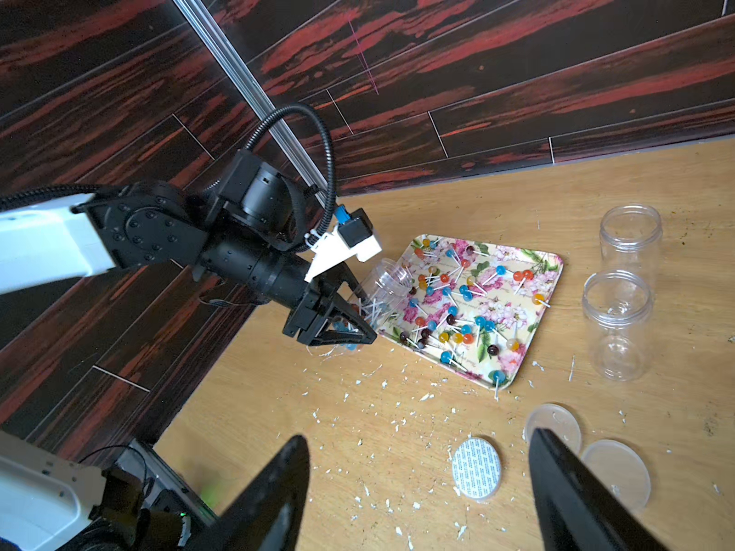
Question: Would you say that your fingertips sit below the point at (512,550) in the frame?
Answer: No

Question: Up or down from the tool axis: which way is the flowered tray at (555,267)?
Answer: Down

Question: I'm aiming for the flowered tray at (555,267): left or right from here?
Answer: Right

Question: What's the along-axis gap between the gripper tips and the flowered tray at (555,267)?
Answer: Around 34.8 cm

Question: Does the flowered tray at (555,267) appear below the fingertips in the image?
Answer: No

